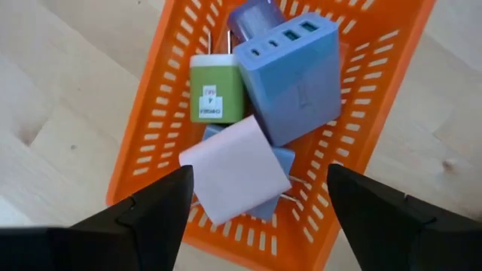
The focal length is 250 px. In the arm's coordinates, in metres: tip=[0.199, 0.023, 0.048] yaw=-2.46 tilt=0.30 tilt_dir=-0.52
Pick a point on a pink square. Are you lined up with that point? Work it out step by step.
Pink square: pixel (233, 169)
Going straight down, the gripper lands at: (264, 170)
Error right in the picture ~ -0.016 m
Error up in the picture ~ 0.000 m
Picture right, in the arm's axes = (cos(yaw), sin(yaw)) = (cos(-2.46), sin(-2.46)) = (-0.777, -0.630)
Picture up, in the arm's axes = (-sin(yaw), cos(yaw)) = (0.630, -0.777)
Move = error right * picture right + error up * picture up = -0.016 * (-0.777, -0.630) + 0.000 * (0.630, -0.777) = (0.012, 0.010) m
New position = tip + move = (0.199, 0.023) + (0.012, 0.010) = (0.211, 0.033) m
Length of the move = sqrt(0.012**2 + 0.010**2) = 0.016 m
Lined up (within 0.02 m)? 0.016 < 0.02, so yes
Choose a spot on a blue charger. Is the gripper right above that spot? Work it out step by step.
Blue charger: pixel (294, 68)
Going straight down, the gripper lands at: (264, 170)
Error right in the picture ~ 0.013 m
Error up in the picture ~ 0.048 m
Picture right, in the arm's axes = (cos(yaw), sin(yaw)) = (cos(-2.46), sin(-2.46)) = (-0.777, -0.630)
Picture up, in the arm's axes = (-sin(yaw), cos(yaw)) = (0.630, -0.777)
Move = error right * picture right + error up * picture up = 0.013 * (-0.777, -0.630) + 0.048 * (0.630, -0.777) = (0.020, -0.045) m
New position = tip + move = (0.199, 0.023) + (0.020, -0.045) = (0.219, -0.022) m
Length of the move = sqrt(0.020**2 + (-0.045)**2) = 0.049 m
Lined up (within 0.02 m)? 0.049 >= 0.02, so no
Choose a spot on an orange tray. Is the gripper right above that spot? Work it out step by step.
Orange tray: pixel (151, 143)
Going straight down, the gripper lands at: (264, 170)
Error right in the picture ~ -0.060 m
Error up in the picture ~ 0.012 m
Picture right, in the arm's axes = (cos(yaw), sin(yaw)) = (cos(-2.46), sin(-2.46)) = (-0.777, -0.630)
Picture up, in the arm's axes = (-sin(yaw), cos(yaw)) = (0.630, -0.777)
Move = error right * picture right + error up * picture up = -0.060 * (-0.777, -0.630) + 0.012 * (0.630, -0.777) = (0.054, 0.028) m
New position = tip + move = (0.199, 0.023) + (0.054, 0.028) = (0.253, 0.051) m
Length of the move = sqrt(0.054**2 + 0.028**2) = 0.061 m
Lined up (within 0.02 m)? 0.061 >= 0.02, so no
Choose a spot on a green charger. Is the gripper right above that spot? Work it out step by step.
Green charger: pixel (216, 89)
Going straight down, the gripper lands at: (264, 170)
Error right in the picture ~ -0.025 m
Error up in the picture ~ 0.040 m
Picture right, in the arm's axes = (cos(yaw), sin(yaw)) = (cos(-2.46), sin(-2.46)) = (-0.777, -0.630)
Picture up, in the arm's axes = (-sin(yaw), cos(yaw)) = (0.630, -0.777)
Move = error right * picture right + error up * picture up = -0.025 * (-0.777, -0.630) + 0.040 * (0.630, -0.777) = (0.045, -0.015) m
New position = tip + move = (0.199, 0.023) + (0.045, -0.015) = (0.244, 0.008) m
Length of the move = sqrt(0.045**2 + (-0.015)**2) = 0.047 m
Lined up (within 0.02 m)? 0.047 >= 0.02, so no
